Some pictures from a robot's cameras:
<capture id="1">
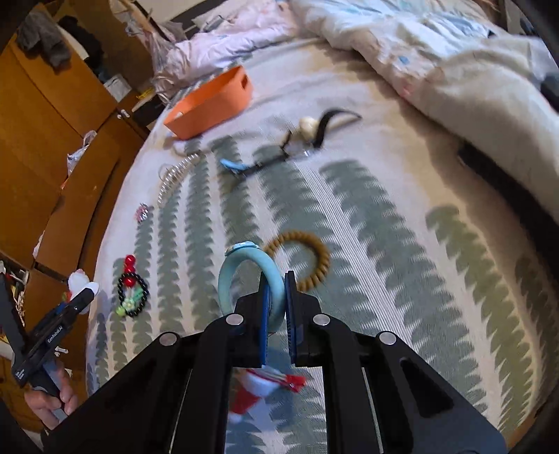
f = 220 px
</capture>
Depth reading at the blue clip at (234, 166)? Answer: 0.281 metres or so.
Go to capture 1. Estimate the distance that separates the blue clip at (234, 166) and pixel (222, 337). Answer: Around 0.247 metres, point to point.
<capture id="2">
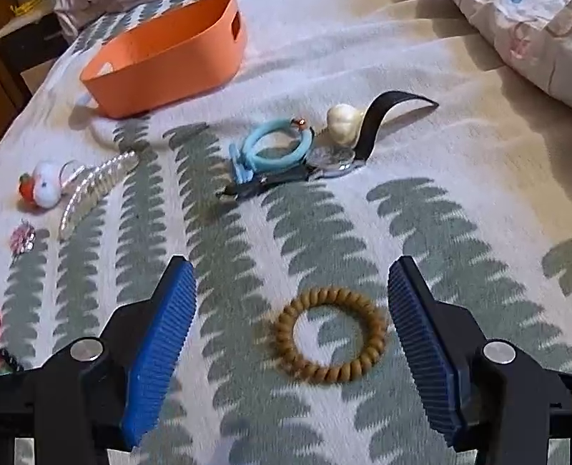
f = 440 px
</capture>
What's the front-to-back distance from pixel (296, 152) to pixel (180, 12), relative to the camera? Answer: by 0.181 metres
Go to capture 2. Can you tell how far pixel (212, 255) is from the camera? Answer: I'd estimate 0.293 metres.
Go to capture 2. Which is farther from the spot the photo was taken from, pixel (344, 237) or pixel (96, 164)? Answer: I'd go with pixel (96, 164).
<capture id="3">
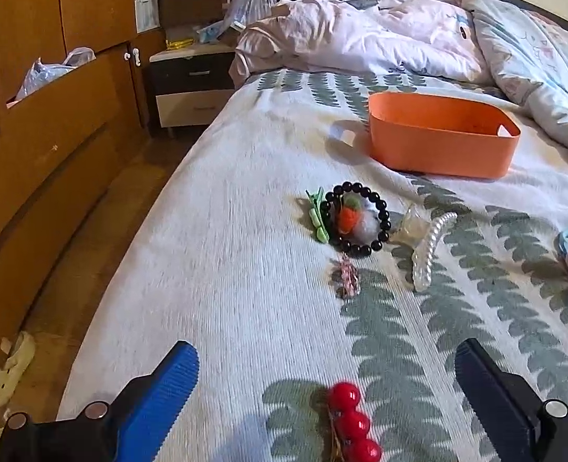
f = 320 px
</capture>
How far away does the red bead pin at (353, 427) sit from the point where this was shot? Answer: 0.145 metres from the camera.
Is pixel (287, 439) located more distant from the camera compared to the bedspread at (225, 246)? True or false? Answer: false
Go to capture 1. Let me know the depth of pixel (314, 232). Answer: Roughly 0.190 metres.
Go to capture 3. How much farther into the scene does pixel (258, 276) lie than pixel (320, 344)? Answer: Depth difference is 0.043 metres.
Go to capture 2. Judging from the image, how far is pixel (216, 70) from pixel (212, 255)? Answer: 0.237 metres or so.
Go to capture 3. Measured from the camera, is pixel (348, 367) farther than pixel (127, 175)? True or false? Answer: false
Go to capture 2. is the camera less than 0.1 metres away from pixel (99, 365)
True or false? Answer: true
